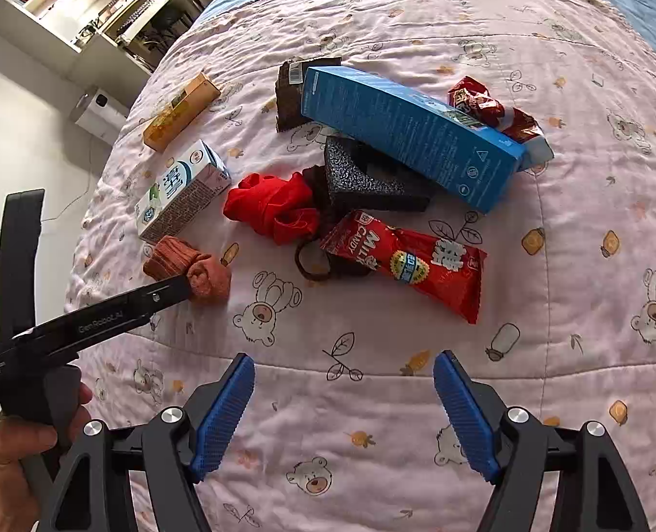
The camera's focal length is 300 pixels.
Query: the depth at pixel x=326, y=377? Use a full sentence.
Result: The distance between the lens and pixel x=326, y=377 is 20.2 cm.
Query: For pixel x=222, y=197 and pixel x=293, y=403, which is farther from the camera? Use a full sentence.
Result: For pixel x=222, y=197 versus pixel x=293, y=403, the deeper object is pixel x=222, y=197.
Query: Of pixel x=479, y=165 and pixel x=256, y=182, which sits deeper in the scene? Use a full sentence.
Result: Of pixel x=479, y=165 and pixel x=256, y=182, the one farther from the camera is pixel x=256, y=182.
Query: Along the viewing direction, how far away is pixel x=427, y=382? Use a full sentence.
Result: Along the camera's viewing axis, pixel x=427, y=382 is 17.8 cm out.
